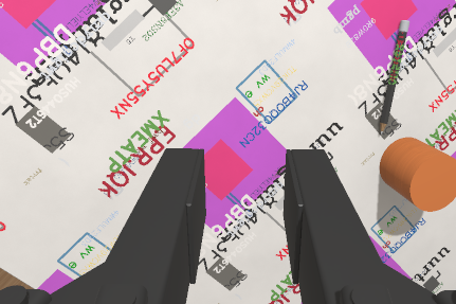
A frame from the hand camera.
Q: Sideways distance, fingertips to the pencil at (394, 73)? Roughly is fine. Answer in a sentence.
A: Lining my fingers up with the pencil at (394, 73) takes a sideways move of 14 cm right.
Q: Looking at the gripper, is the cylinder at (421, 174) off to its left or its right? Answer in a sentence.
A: Compared with the jaws, the cylinder at (421, 174) is off to the right.
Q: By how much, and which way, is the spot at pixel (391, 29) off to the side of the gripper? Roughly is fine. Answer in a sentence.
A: Seen from the wrist camera, the spot at pixel (391, 29) is offset from the fingertips by 14 cm right.
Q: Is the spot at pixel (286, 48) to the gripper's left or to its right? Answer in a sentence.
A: Aligning the TCP with the spot at pixel (286, 48) requires a shift to the right.
